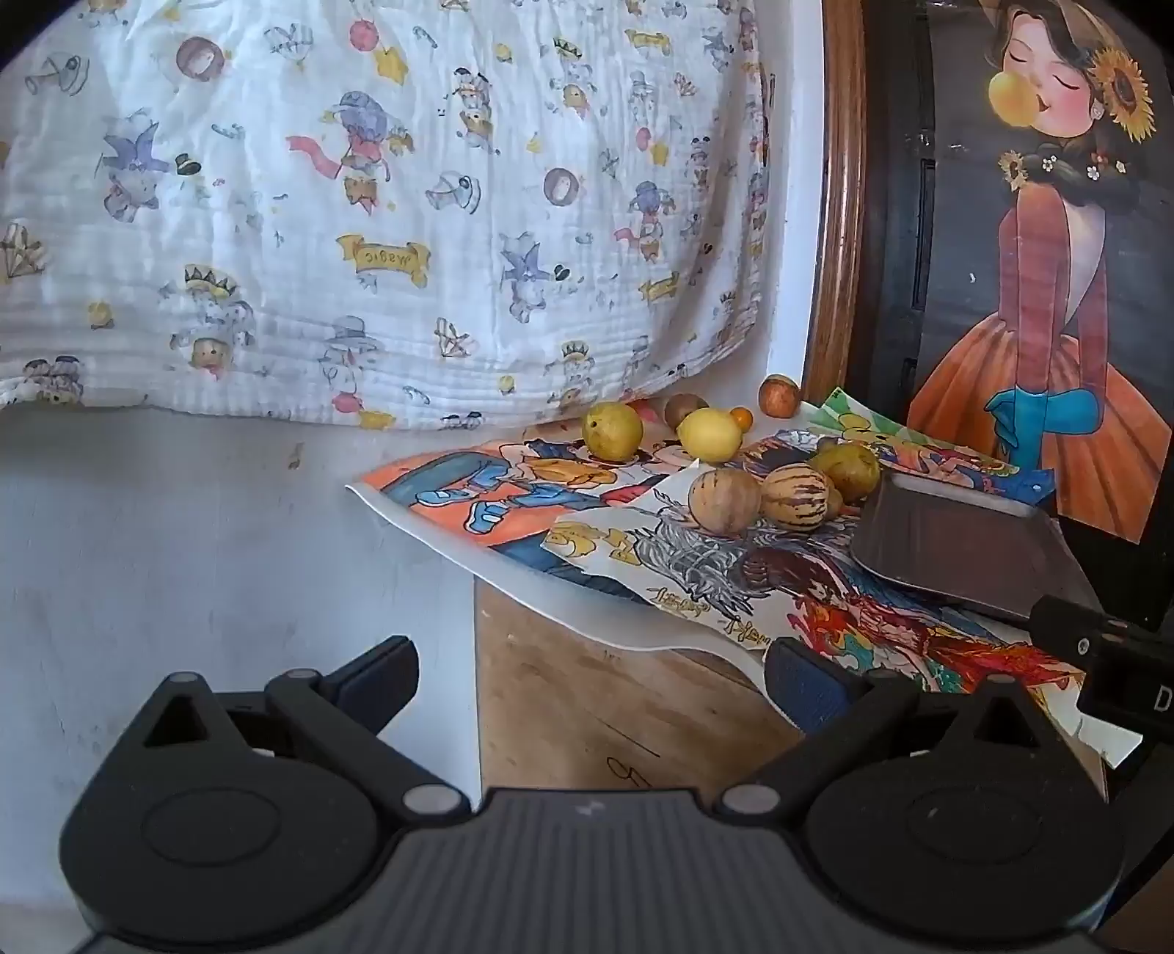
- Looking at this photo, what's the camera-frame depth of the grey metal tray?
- I'd say 14.2in.
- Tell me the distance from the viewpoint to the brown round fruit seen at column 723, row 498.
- About 13.2in from the camera.
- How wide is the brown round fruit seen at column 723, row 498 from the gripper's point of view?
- Around 1.9in, I'd say.
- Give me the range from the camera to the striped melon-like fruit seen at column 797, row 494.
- The depth is 14.0in.
